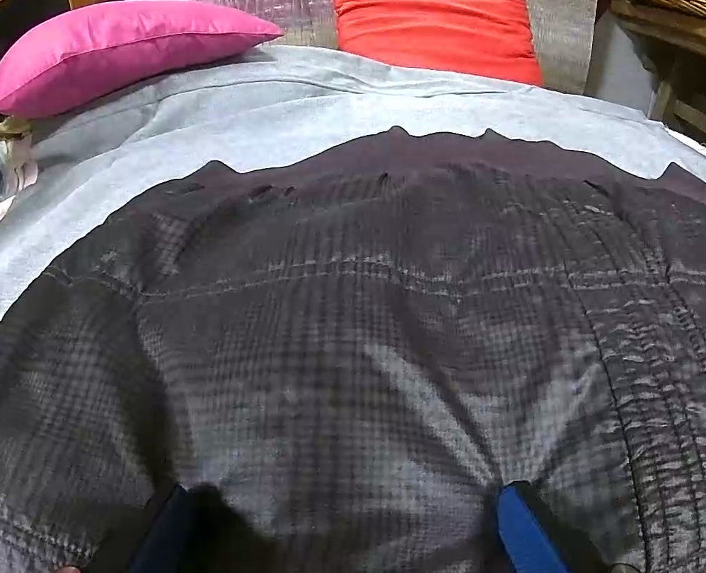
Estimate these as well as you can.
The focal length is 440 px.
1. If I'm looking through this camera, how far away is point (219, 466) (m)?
Approximately 0.106 m.
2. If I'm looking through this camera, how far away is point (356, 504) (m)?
Approximately 0.095 m.
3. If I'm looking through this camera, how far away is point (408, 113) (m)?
Approximately 0.478 m.
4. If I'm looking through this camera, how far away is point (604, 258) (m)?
Approximately 0.147 m.
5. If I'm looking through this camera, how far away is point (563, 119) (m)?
Approximately 0.482 m.
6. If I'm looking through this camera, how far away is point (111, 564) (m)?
Approximately 0.060 m.
